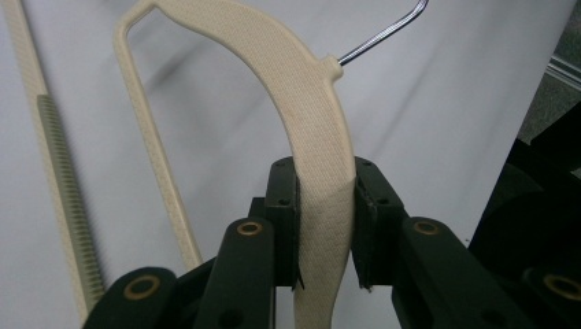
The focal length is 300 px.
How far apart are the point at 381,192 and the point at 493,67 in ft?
0.479

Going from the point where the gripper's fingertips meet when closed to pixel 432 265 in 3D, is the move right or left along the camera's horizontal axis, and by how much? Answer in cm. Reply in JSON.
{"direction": "right", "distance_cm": 1.8}

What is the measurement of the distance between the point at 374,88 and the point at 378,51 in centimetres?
2.6

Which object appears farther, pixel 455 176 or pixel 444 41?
pixel 444 41

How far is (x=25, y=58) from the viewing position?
0.154 m

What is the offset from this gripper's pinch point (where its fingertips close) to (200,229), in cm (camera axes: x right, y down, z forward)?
(-4.9, 2.1, 1.8)

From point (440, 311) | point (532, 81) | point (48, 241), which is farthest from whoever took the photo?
point (532, 81)

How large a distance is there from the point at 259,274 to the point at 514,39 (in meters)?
0.213

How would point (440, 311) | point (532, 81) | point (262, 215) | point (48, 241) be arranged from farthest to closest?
1. point (532, 81)
2. point (48, 241)
3. point (262, 215)
4. point (440, 311)

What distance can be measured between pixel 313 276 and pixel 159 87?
0.404 feet

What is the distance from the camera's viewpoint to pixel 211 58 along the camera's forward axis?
16.1 cm

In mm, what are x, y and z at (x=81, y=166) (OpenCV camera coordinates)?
(-98, 1, 138)

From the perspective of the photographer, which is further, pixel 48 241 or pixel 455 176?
pixel 455 176

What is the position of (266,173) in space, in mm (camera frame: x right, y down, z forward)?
(-12, 4, 142)

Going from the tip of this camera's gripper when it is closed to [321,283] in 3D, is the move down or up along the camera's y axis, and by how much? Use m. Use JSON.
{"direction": "down", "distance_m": 0.029}

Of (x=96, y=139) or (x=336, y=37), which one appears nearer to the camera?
(x=96, y=139)

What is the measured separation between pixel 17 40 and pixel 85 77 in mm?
44

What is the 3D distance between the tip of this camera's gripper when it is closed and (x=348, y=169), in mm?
27

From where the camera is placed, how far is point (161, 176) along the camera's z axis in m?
0.129

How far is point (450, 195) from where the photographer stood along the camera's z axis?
0.475 feet

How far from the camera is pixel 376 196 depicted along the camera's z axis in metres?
0.079

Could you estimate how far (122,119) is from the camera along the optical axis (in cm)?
14.7

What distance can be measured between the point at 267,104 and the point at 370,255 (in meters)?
0.100

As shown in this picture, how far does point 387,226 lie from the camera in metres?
0.074

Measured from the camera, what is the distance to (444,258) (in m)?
0.060

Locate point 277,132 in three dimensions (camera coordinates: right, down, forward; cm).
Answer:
(-0.7, -1.6, 15.0)

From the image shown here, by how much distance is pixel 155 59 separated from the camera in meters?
0.160
